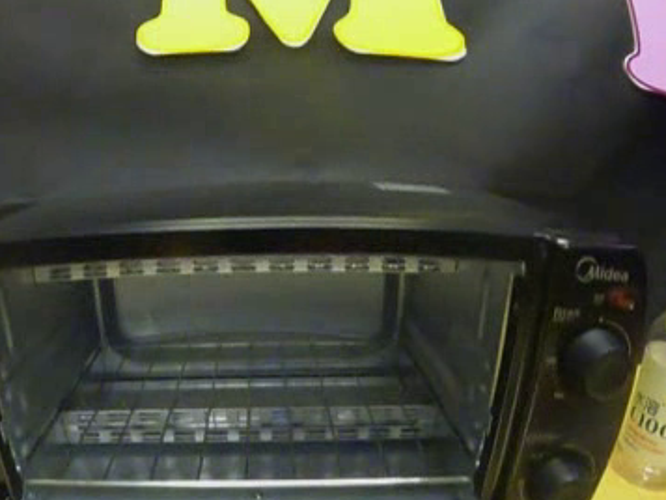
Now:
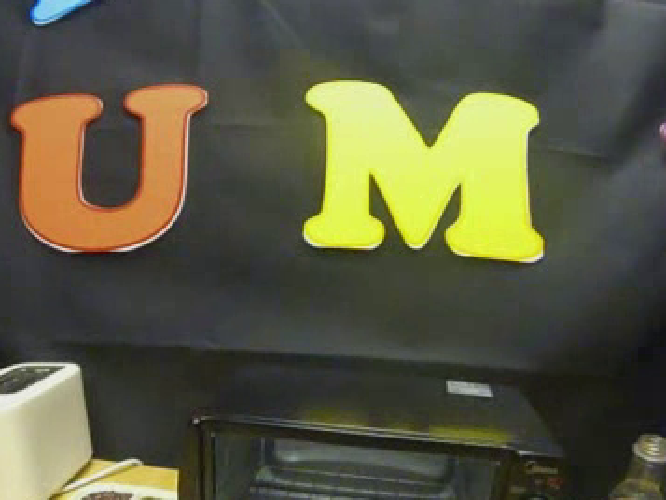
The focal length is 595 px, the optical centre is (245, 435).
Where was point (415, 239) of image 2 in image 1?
[292, 36]
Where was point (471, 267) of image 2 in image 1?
[372, 70]
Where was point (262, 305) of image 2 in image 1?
[90, 140]
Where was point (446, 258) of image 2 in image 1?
[338, 59]
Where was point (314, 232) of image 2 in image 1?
[152, 38]
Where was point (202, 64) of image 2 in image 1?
out of view
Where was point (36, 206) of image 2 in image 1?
out of view
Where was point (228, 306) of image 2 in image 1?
[36, 150]
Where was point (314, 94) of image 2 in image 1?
out of view
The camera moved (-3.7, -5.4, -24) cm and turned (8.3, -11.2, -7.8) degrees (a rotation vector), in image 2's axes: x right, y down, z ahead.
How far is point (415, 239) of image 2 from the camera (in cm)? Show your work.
In image 1: (292, 36)
Lens distortion: too large to triangulate
Depth by eye ≈ 72.9 cm
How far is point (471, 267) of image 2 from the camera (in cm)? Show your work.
In image 1: (372, 70)
Lens distortion: too large to triangulate
Depth by eye ≈ 72.0 cm
